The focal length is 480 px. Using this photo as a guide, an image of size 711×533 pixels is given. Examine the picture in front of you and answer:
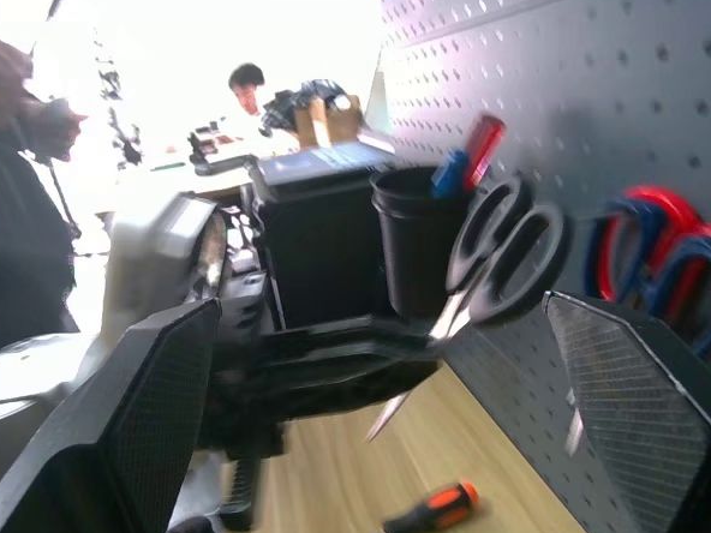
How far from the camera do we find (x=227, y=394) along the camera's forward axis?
0.178m

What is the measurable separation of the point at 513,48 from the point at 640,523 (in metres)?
0.325

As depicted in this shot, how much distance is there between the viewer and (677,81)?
21.7cm

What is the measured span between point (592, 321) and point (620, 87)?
0.211 meters

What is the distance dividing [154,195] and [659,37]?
9.18 inches

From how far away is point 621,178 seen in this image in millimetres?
260

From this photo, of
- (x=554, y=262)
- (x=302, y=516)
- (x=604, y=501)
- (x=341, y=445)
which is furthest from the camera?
(x=341, y=445)

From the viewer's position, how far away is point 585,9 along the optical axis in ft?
0.849

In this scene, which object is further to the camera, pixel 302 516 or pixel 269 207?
pixel 269 207

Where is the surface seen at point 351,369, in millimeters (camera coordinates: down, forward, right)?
(39, 180, -2)

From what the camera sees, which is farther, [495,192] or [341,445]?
[341,445]

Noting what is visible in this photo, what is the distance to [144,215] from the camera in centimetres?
14.6

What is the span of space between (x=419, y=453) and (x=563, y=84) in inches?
13.89

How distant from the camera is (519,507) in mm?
397

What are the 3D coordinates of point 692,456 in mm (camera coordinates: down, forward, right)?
(26, 64, 46)

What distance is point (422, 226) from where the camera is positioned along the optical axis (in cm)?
35.2

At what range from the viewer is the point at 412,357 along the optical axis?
18.0 cm

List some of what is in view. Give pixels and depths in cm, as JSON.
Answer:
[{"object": "screwdriver", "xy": [425, 517], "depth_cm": 38.0}, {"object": "scissors", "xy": [503, 253], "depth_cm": 19.5}]
